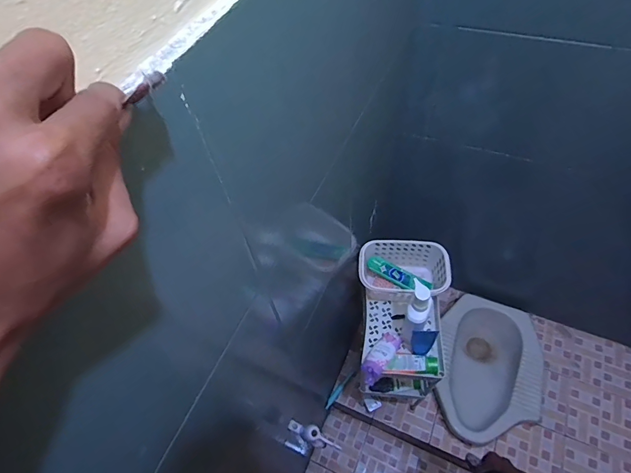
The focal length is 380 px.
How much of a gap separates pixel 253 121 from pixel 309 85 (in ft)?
0.596

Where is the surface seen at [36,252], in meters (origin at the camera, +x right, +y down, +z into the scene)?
(-0.096, 0.005, 0.129)

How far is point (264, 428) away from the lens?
150.9cm

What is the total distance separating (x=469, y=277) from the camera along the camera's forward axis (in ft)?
5.597

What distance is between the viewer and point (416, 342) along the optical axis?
2.952 feet

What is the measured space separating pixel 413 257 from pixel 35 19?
3.298 feet

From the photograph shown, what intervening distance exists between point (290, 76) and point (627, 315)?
148.0 centimetres

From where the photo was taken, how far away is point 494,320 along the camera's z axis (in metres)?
1.517

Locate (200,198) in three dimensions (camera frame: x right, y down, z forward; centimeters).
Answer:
(-31.7, -10.4, 102.9)

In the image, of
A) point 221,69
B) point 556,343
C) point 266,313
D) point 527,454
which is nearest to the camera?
point 221,69

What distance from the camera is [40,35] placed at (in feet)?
0.440

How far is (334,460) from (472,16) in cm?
156.4

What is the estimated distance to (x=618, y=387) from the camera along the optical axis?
136.3 centimetres

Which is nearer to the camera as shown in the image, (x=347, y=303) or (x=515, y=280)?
(x=347, y=303)

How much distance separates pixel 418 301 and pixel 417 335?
3.88 inches

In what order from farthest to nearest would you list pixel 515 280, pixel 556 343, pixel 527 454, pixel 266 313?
pixel 515 280, pixel 556 343, pixel 527 454, pixel 266 313

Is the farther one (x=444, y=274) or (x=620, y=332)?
(x=620, y=332)

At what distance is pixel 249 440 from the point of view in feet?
4.795

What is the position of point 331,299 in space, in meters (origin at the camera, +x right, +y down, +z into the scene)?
(0.061, 0.234, 1.386)

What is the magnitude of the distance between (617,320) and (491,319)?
451mm

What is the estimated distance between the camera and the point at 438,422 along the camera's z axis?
1.347 metres

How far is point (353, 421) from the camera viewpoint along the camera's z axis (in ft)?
4.912

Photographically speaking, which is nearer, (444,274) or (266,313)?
(444,274)
